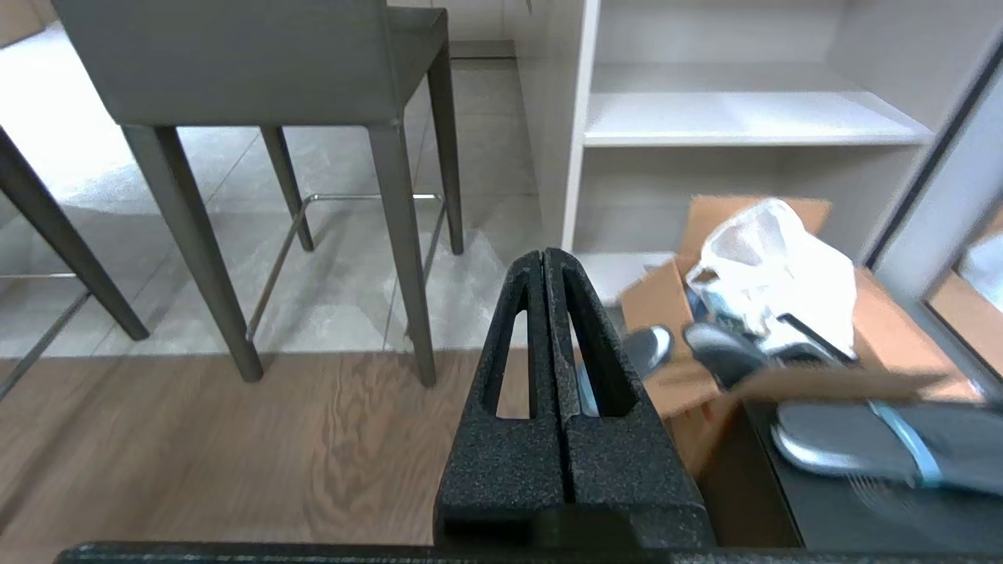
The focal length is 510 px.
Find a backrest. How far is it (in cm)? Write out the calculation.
Location: (193, 61)
Endpoints: (83, 62), (392, 62)
Span in pixels = 392 − 83 = 309 px
Actual span ≈ 36.0 cm
Distance = focal length × actual span ÷ span in pixels = 510 × 36.0 ÷ 309 = 59.4 cm
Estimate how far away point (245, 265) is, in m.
1.25
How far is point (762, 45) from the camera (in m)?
0.99
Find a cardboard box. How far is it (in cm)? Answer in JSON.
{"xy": [899, 353], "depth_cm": 74.6}
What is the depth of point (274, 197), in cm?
147.2
